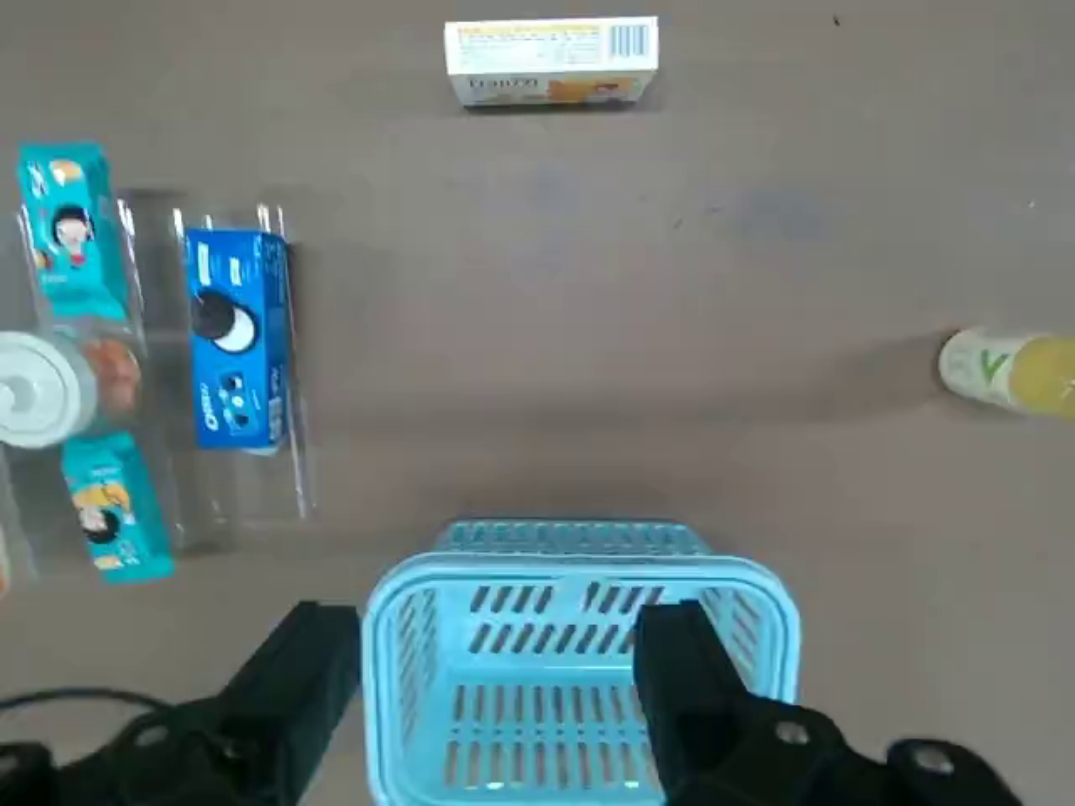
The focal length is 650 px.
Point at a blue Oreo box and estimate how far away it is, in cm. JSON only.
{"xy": [237, 267], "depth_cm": 50.9}
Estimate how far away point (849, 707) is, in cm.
69.3
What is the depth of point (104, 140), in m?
0.566
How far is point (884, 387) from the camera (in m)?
0.627
